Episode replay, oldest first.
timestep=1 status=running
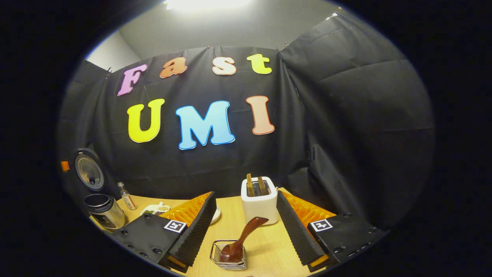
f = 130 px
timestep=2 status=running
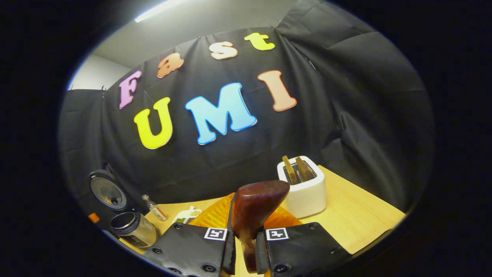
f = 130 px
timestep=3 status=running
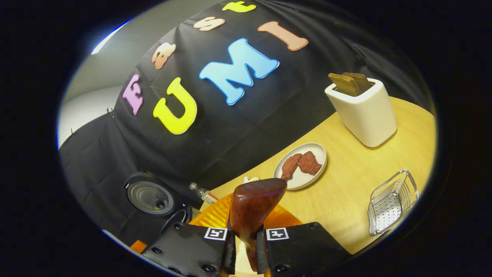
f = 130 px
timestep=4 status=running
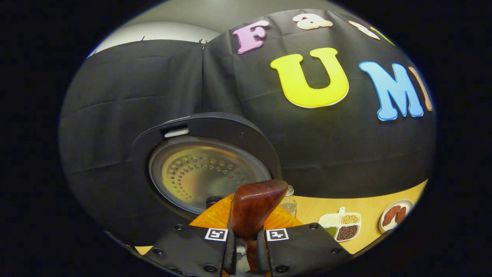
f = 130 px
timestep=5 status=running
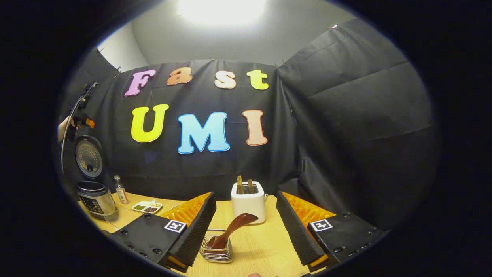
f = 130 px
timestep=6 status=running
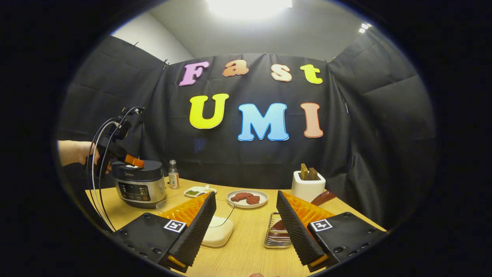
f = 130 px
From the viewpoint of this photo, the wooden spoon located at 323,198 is 21cm away.
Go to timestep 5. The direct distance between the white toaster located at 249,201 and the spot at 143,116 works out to 96cm.
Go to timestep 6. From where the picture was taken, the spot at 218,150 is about 88cm away.
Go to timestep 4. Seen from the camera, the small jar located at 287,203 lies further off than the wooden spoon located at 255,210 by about 25cm.
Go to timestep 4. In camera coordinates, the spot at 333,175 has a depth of 42cm.
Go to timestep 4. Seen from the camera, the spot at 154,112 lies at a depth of 65cm.
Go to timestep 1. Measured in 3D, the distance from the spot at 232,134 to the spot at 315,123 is 58cm.
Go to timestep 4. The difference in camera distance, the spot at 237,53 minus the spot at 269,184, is 55cm.
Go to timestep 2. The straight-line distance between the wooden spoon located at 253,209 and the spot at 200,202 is 74cm.
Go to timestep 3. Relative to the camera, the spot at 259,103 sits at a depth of 61cm.
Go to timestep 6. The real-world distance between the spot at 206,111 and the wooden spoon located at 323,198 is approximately 94cm.
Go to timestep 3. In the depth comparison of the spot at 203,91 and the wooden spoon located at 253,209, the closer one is the wooden spoon located at 253,209.
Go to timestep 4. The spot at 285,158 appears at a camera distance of 55cm.
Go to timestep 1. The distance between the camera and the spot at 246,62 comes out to 91cm.
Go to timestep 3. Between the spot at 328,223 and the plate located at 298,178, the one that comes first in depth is the spot at 328,223.
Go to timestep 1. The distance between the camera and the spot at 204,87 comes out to 79cm.
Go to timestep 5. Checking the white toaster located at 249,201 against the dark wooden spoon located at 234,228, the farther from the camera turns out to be the white toaster.
